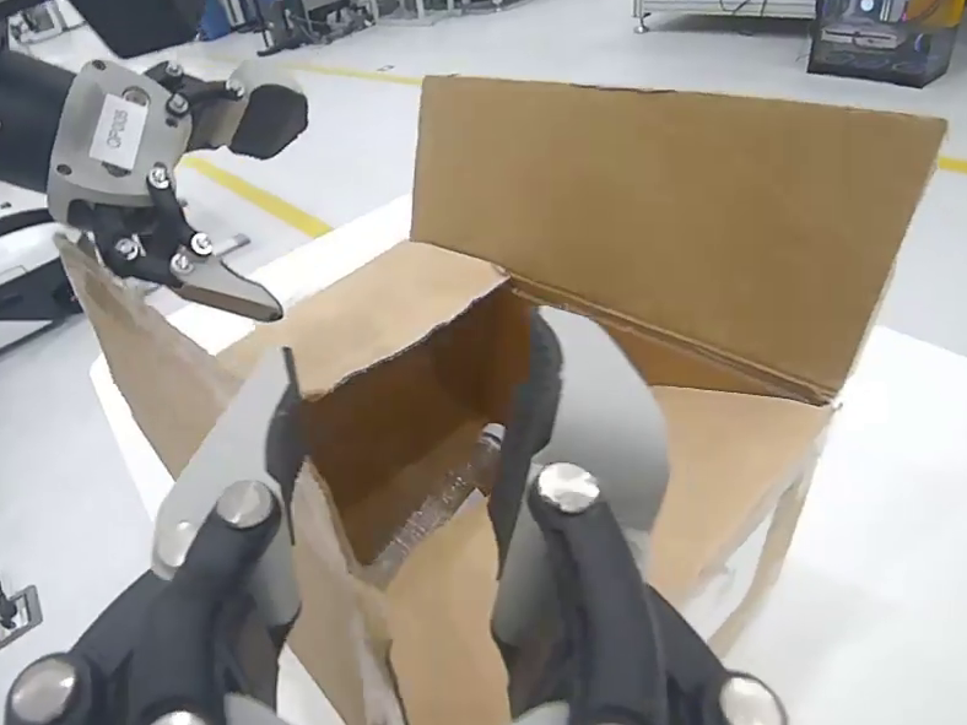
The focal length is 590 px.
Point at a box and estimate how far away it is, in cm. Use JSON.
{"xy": [887, 17], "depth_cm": 211.5}
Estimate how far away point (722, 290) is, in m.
0.294
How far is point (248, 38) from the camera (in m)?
5.613
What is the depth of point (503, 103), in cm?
37.2
